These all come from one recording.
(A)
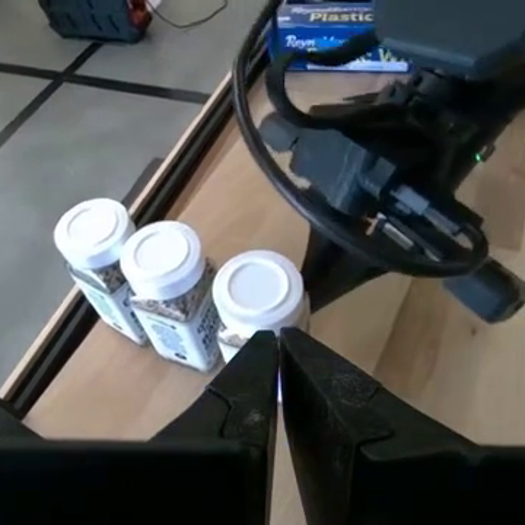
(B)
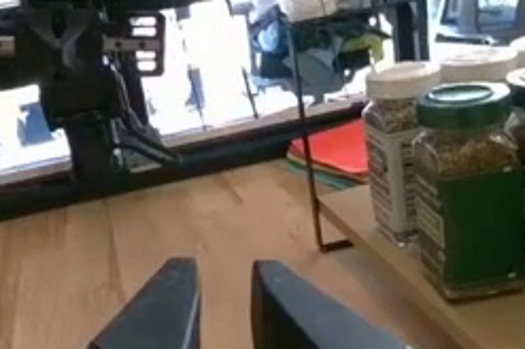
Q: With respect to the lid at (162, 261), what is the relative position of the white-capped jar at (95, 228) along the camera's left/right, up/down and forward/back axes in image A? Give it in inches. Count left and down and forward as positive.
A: 1.6, -0.8, 0.8
